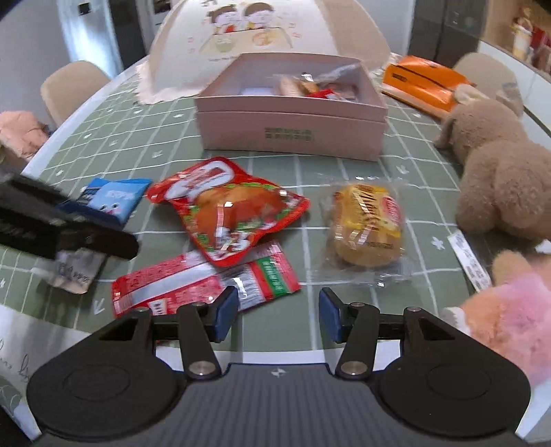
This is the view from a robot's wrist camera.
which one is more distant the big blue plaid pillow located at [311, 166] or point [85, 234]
Not found.
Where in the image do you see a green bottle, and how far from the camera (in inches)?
Can't see any green bottle.
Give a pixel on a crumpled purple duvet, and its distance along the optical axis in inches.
Crumpled purple duvet not found.
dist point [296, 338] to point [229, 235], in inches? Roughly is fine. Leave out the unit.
3
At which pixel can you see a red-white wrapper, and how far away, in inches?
[203, 285], 7 inches
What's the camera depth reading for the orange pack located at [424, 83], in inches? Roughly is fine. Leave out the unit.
13
